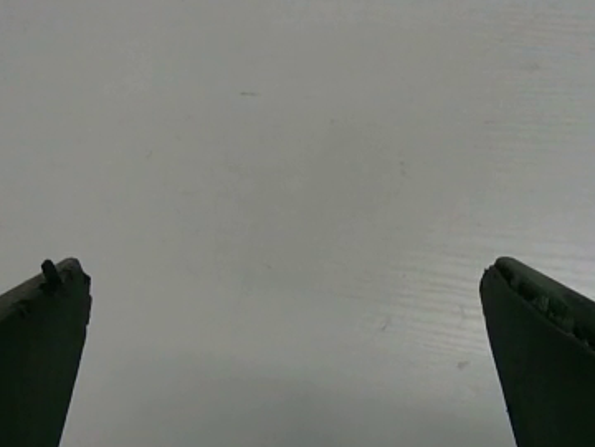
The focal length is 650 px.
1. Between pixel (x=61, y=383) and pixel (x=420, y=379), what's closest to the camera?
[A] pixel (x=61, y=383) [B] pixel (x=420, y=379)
A
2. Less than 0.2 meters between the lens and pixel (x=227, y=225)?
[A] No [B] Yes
A
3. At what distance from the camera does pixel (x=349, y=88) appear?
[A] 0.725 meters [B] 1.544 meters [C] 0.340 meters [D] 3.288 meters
C
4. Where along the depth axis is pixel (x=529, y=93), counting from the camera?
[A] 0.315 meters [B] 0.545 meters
A
